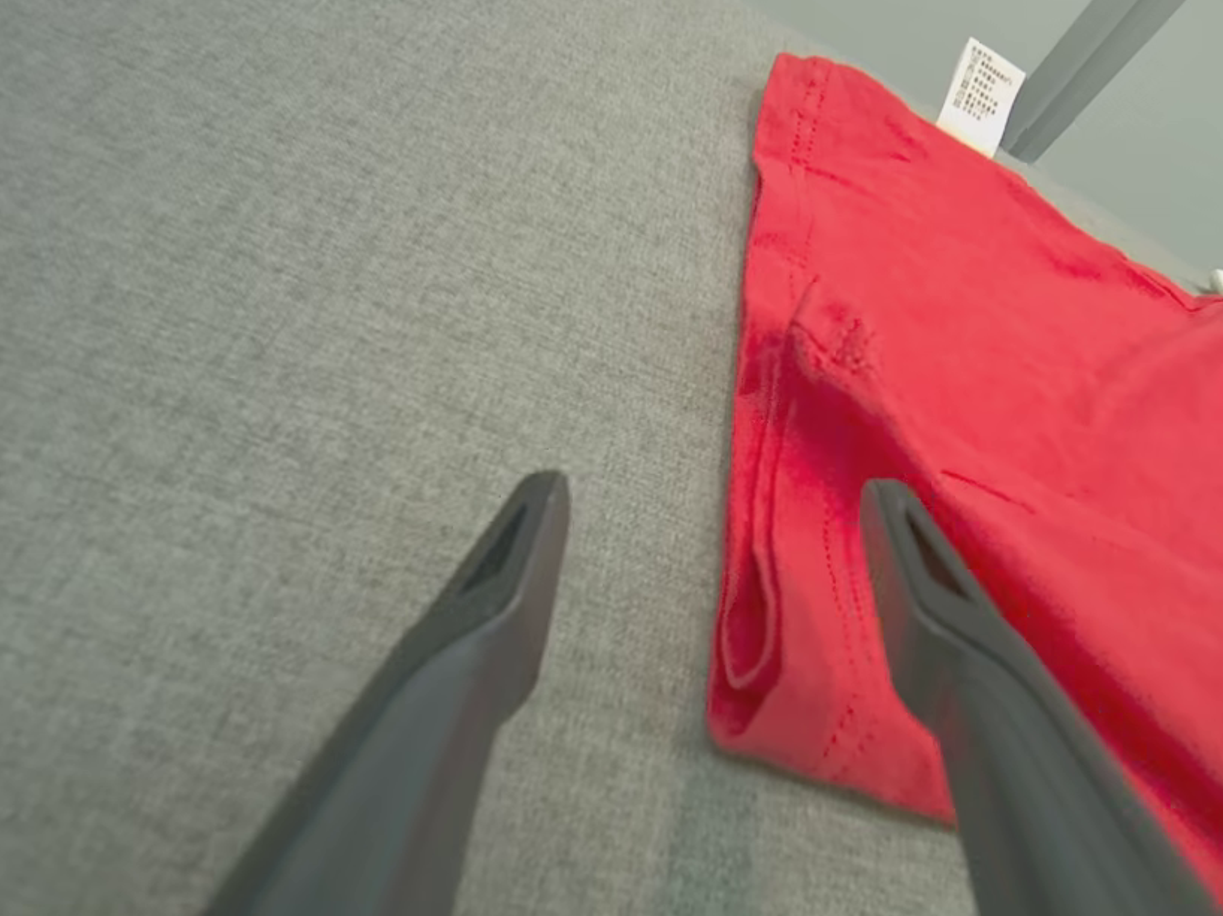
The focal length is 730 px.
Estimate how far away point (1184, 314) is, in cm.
26.3
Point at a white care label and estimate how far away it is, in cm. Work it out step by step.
Position in the image: (974, 114)
Edges: (963, 141), (997, 54)
Size in pixels = √((997 − 963)² + (141 − 54)²) = 93 px
Actual size ≈ 3.0 cm
Distance from the camera = focal length × actual size ÷ size in pixels = 730 × 3.0 ÷ 93 = 23.5 cm
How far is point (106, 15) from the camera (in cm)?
14.2
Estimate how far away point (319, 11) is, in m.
0.167
